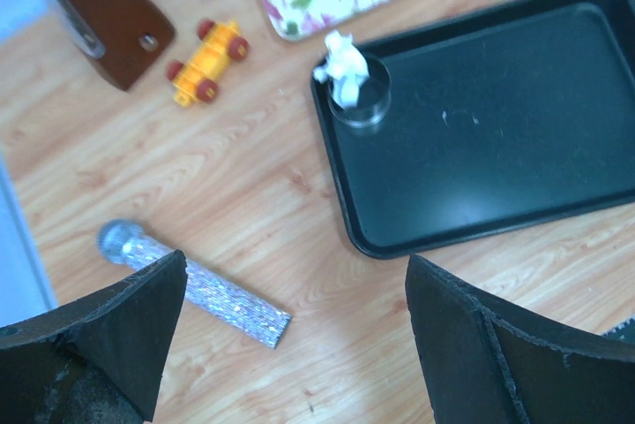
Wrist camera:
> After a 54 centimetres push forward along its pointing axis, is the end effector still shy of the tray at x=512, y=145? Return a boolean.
false
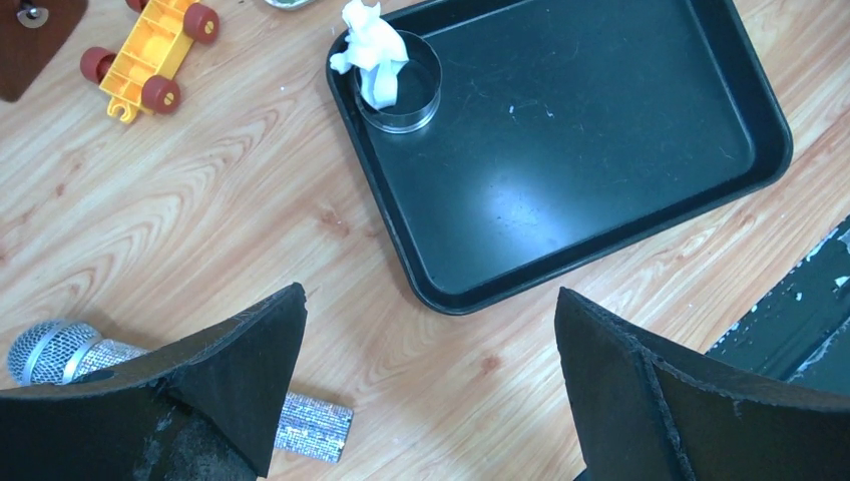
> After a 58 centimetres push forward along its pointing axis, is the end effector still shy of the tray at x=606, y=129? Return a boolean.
false
